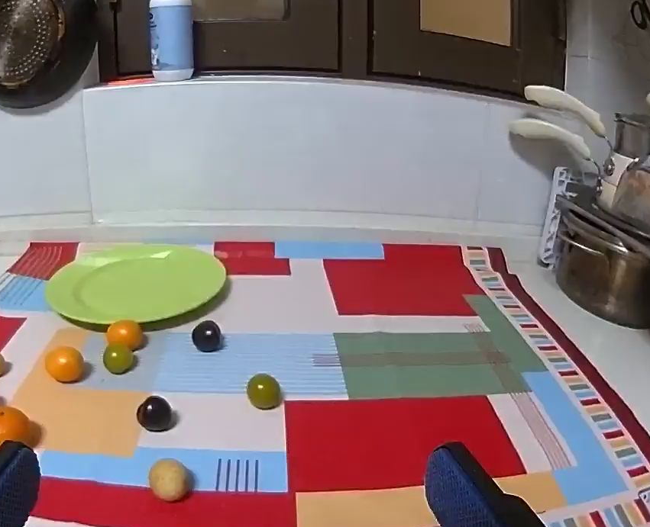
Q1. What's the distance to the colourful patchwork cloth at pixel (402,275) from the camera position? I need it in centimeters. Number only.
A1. 62.4

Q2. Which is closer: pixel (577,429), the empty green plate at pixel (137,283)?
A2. pixel (577,429)

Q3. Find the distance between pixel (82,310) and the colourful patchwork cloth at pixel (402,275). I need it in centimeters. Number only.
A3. 40.0

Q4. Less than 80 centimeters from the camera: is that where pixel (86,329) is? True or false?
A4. True.

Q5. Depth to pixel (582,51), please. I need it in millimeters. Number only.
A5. 638

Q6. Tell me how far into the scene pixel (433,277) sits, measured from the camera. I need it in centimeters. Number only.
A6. 63.1

